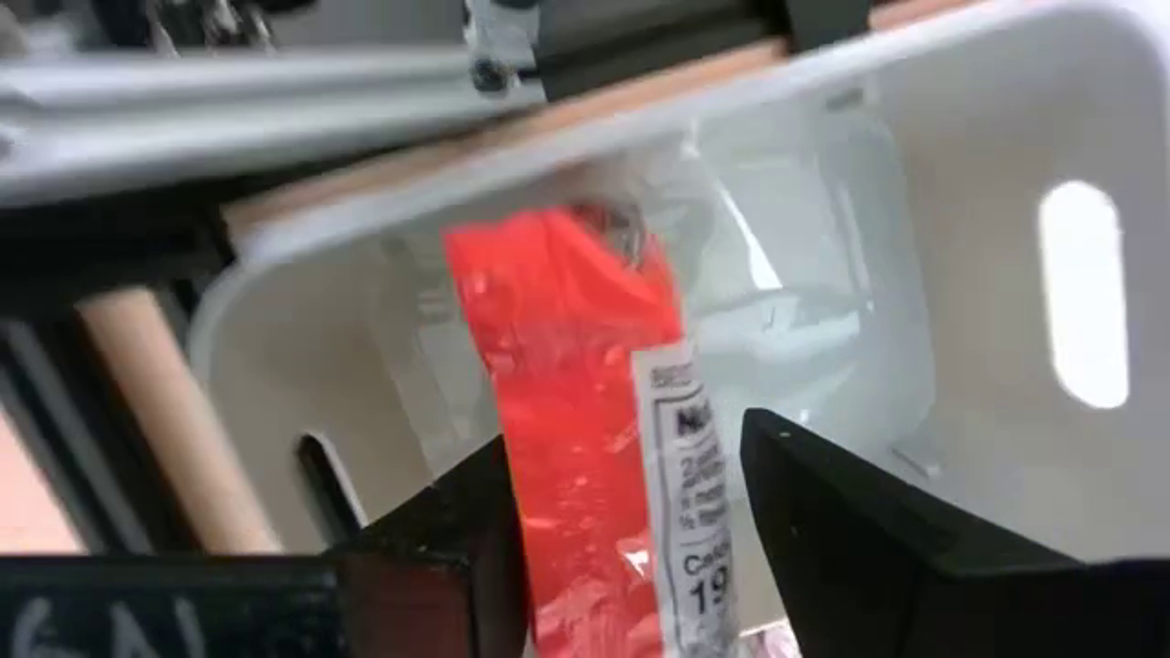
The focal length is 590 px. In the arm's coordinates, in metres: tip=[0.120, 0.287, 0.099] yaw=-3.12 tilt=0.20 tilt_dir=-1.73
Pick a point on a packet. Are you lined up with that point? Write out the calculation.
Packet: pixel (615, 574)
Where the gripper would land: (644, 432)
Error right in the image: about -0.007 m
Error up in the image: about -0.009 m
Image right, in the arm's axes = (cos(yaw), sin(yaw)) = (cos(-3.12), sin(-3.12)) = (-1.000, -0.022)
Image up, in the arm's axes = (-sin(yaw), cos(yaw)) = (0.022, -1.000)
Move = error right * image right + error up * image up = -0.007 * (-1.000, -0.022) + (-0.009) * (0.022, -1.000) = (0.007, 0.009) m
Target = tip + move = (0.120, 0.287) + (0.007, 0.009) = (0.127, 0.296) m
Length of the move = sqrt(0.007^2 + 0.009^2) = 0.011 m
Lined up (within 0.02 m)? 0.011 < 0.02, so yes
